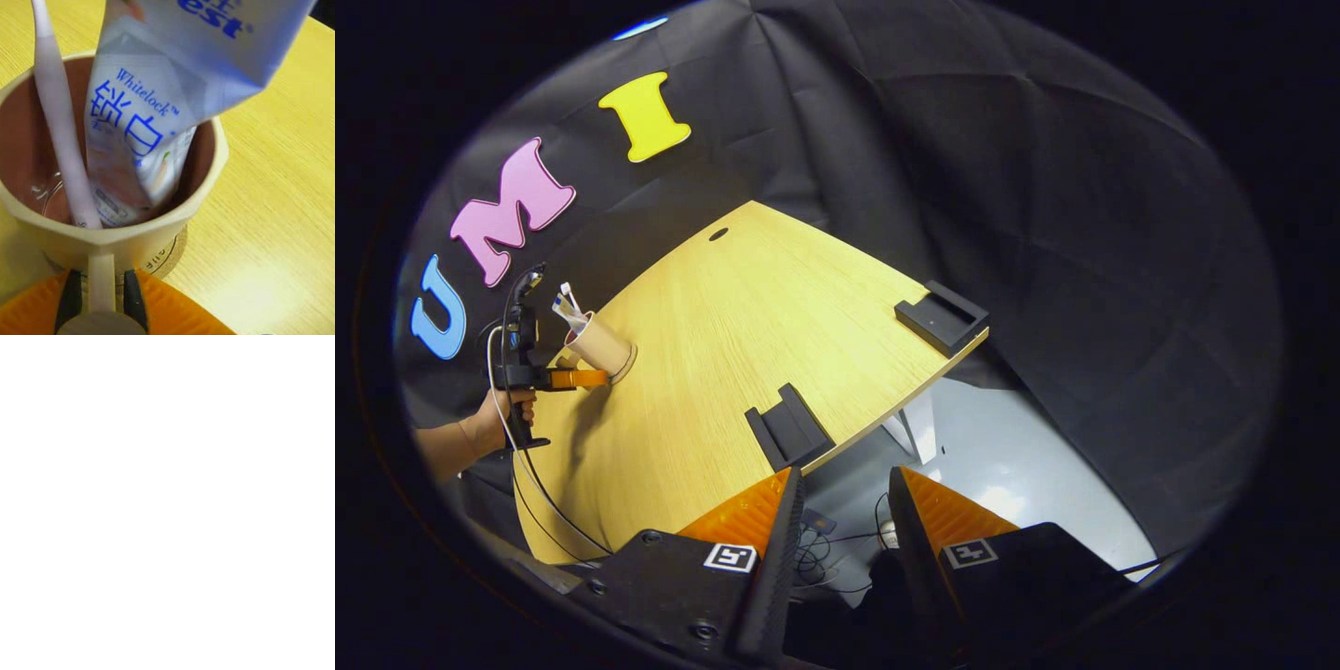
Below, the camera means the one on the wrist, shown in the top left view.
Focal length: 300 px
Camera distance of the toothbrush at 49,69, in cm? 9.5 cm
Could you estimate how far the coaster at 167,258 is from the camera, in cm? 17.0 cm
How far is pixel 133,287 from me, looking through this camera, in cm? 11.6 cm
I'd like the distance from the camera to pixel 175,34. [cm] 6.2 cm
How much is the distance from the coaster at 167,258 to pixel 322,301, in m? 0.119 m
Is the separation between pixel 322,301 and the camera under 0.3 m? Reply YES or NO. YES
